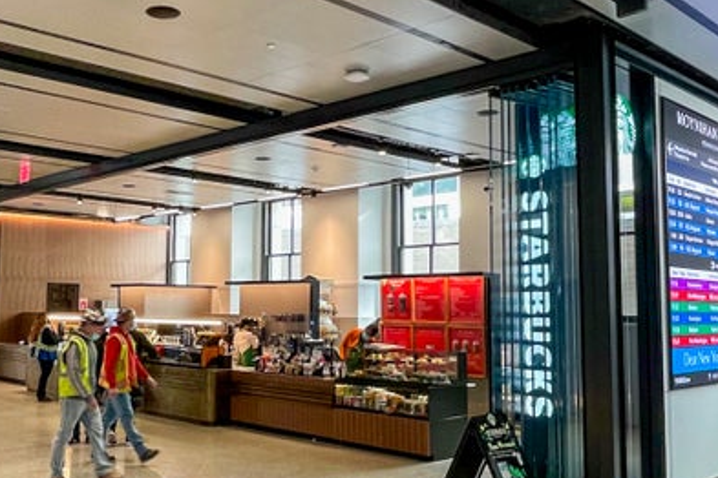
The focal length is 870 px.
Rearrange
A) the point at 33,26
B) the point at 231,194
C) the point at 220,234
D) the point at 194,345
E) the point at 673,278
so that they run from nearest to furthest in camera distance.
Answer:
the point at 33,26, the point at 673,278, the point at 194,345, the point at 231,194, the point at 220,234

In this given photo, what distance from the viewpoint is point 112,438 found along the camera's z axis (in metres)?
8.62

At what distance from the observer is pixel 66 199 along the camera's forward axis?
48.8 feet

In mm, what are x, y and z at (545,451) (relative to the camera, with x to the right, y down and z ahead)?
(1332, 1524, 6533)

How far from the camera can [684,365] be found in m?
6.98

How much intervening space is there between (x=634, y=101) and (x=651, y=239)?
109 centimetres

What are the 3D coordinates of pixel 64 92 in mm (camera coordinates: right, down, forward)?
(-2659, -1326, 7597)

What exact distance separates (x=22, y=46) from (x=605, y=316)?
15.4 ft

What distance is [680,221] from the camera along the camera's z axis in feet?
23.3

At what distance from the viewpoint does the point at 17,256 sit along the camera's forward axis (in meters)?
16.7

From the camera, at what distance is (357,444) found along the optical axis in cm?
877

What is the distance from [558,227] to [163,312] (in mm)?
9980

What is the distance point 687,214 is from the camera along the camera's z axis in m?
7.22

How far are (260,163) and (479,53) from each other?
16.8ft

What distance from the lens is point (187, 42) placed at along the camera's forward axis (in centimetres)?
631

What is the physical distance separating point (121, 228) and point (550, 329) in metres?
13.6

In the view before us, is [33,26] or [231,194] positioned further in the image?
[231,194]

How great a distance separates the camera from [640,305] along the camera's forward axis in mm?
6792

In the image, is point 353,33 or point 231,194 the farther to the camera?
point 231,194

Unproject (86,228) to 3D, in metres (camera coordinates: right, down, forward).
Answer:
(-5.71, -0.21, 17.85)

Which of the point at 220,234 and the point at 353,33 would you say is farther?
the point at 220,234

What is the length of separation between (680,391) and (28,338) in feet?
40.9

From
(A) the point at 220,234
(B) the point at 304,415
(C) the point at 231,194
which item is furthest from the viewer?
(A) the point at 220,234
